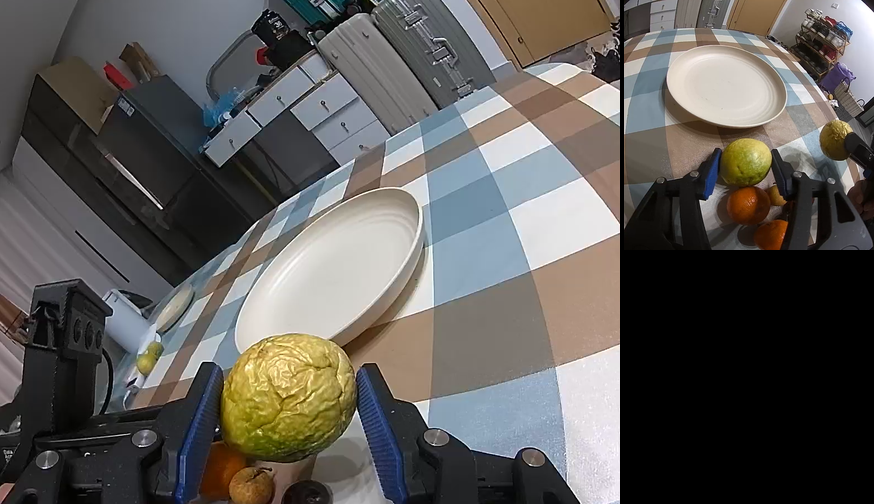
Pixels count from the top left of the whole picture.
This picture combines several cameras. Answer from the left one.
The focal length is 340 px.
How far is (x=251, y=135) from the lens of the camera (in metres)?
2.184

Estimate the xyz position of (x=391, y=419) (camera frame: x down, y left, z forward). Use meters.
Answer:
(0.044, -0.023, 0.082)

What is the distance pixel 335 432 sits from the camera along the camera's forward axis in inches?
4.32

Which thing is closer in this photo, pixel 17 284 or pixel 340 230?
pixel 340 230

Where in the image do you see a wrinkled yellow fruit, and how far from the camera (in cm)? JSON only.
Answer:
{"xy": [288, 397], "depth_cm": 10.6}

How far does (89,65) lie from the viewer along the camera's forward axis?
8.748 feet

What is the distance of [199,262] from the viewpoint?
10.496 feet

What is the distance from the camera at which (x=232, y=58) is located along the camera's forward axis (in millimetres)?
2391

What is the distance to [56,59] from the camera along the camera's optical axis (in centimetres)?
264.6

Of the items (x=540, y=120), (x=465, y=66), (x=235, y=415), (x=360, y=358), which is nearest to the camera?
(x=235, y=415)

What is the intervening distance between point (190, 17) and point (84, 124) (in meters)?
1.339

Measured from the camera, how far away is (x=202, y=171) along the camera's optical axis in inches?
96.02

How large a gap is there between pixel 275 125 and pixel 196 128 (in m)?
0.644

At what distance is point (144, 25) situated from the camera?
2386 millimetres

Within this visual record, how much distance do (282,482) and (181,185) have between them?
2711mm

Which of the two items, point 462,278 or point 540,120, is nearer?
point 462,278

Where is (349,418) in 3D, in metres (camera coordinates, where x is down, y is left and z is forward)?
(0.061, -0.015, 0.115)

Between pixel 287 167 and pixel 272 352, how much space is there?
290.0 cm
